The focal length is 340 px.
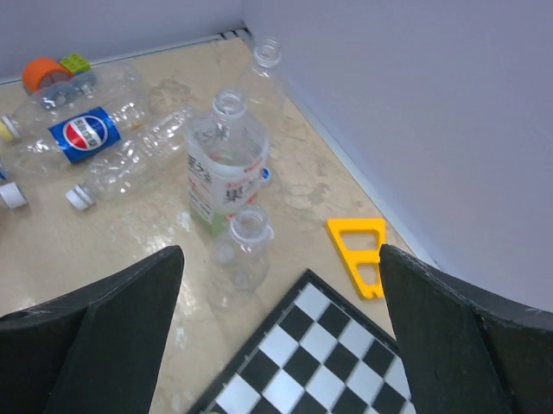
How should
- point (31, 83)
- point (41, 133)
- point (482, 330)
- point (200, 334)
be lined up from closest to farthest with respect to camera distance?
point (482, 330), point (200, 334), point (41, 133), point (31, 83)

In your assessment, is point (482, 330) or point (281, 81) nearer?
point (482, 330)

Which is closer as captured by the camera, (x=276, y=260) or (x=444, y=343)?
(x=444, y=343)

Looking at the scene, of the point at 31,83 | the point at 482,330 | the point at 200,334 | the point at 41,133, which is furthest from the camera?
the point at 31,83

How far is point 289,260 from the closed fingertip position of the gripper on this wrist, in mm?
342

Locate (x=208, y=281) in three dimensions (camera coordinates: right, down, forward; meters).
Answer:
(-0.099, 0.092, 0.450)

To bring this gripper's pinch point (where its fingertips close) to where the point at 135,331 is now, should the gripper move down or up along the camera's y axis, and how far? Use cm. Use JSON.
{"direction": "down", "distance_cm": 1.8}

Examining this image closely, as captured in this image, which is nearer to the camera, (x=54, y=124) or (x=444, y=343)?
(x=444, y=343)

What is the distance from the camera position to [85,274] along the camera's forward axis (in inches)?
16.68

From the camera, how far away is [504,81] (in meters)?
0.363

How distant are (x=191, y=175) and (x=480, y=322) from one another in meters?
0.362

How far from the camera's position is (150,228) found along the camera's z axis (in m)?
0.470

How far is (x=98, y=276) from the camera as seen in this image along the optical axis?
426 mm

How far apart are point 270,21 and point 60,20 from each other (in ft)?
1.193

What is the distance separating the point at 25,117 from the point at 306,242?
0.439m

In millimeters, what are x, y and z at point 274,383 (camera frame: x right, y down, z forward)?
(-10, 196, 387)

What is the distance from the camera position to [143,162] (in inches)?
18.84

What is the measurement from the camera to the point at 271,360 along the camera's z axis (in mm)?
398

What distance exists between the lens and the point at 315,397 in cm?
38.8

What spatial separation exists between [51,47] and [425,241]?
712 mm

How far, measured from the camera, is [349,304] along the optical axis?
45.0cm

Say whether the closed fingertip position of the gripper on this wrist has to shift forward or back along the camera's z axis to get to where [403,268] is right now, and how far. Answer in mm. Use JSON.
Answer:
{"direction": "back", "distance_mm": 28}

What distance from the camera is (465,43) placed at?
0.380 m

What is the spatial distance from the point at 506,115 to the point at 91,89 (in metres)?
0.569

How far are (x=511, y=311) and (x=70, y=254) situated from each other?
0.482 m

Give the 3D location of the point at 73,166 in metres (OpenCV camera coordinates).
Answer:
(-0.306, -0.068, 0.491)

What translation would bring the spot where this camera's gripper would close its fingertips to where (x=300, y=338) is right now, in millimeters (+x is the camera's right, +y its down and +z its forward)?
(22, 138, 268)
